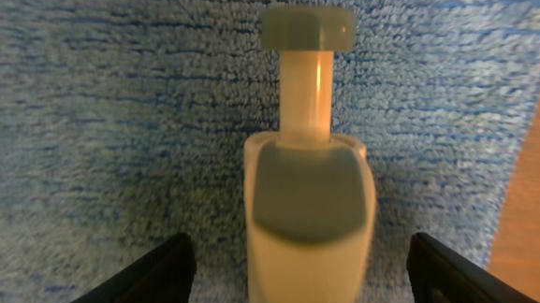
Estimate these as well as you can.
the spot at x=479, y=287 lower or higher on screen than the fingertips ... lower
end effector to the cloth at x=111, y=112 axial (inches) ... 0.5
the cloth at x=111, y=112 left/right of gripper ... left
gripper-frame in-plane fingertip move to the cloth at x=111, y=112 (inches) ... left: 2.2, up: 1.7
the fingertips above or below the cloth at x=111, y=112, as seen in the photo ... below
